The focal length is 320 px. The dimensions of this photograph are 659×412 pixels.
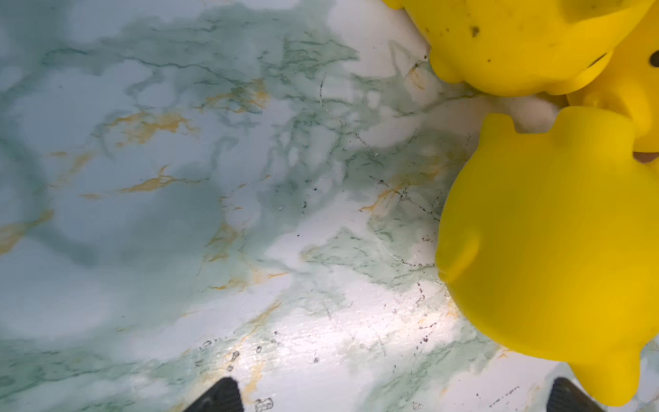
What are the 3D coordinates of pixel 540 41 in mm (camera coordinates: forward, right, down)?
(109, 79, -58)

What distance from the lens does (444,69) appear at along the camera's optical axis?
0.554ft

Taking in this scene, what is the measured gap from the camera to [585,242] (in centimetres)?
9.8

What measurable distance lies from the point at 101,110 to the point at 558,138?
0.182m

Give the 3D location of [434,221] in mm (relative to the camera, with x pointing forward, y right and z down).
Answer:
(186, 65, 9)

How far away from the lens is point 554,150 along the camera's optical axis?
0.360ft

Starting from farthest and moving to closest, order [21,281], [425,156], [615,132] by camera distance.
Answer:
[425,156] > [21,281] > [615,132]

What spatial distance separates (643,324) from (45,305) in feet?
0.771

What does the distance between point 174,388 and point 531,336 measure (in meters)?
0.159

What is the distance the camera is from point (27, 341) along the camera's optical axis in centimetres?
14.9

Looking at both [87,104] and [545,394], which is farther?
[545,394]

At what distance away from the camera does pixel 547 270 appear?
10.3 centimetres

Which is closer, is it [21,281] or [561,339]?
[561,339]

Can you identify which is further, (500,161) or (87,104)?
(87,104)

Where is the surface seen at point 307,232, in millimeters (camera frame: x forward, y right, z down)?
(169, -10, 13)

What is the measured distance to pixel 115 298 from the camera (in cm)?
15.4

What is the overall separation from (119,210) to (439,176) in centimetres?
15.7

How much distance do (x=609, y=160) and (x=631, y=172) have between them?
0.010 meters

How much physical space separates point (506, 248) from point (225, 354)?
13.9 cm

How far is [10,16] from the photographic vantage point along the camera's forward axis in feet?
0.460

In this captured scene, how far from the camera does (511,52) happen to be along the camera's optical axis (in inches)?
4.63

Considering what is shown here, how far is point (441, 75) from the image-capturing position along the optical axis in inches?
6.92

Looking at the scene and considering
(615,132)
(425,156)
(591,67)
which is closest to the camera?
(615,132)
